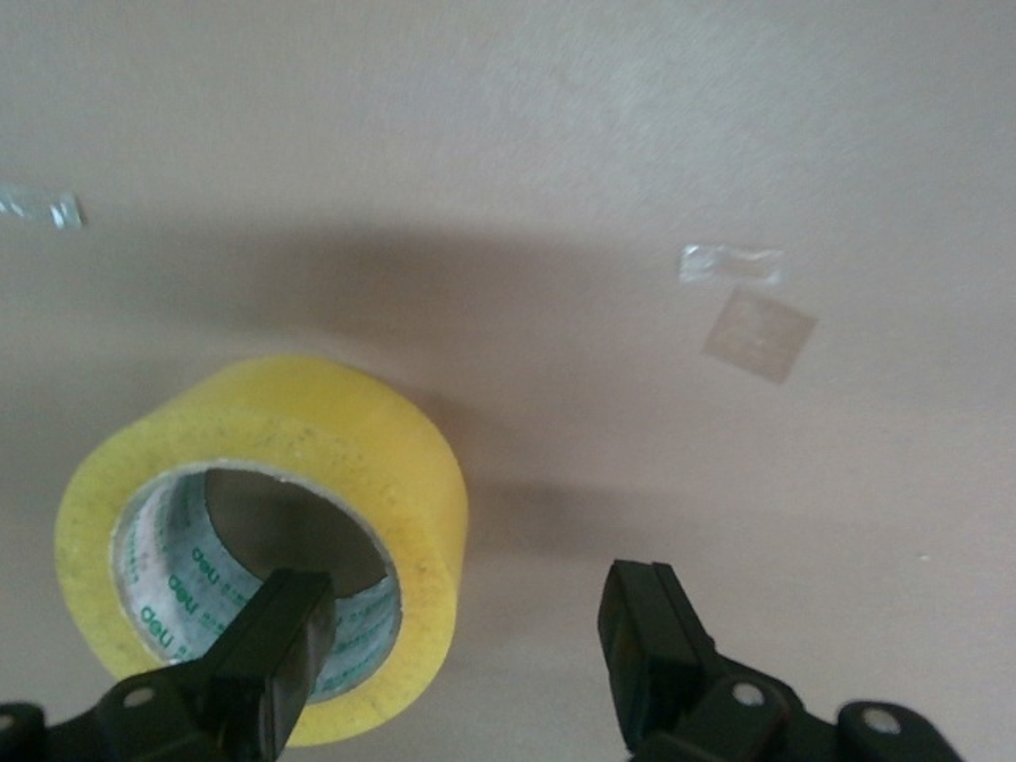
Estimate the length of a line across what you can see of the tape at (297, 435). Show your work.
Actual size ≈ 10.1 cm
Opposite edges: (83, 465), (456, 607)
Size in the image = √((456 − 83)² + (607 − 465)²) = 399 px
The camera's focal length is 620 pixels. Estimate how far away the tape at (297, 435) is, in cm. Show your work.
Distance = focal length × actual size ÷ size in the image = 620 × 10.1 ÷ 399 = 15.7 cm
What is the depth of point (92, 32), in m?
0.17
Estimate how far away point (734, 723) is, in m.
0.10
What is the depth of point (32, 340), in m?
0.20
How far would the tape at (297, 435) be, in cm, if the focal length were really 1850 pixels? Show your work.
Distance = focal length × actual size ÷ size in the image = 1850 × 10.1 ÷ 399 = 46.8 cm
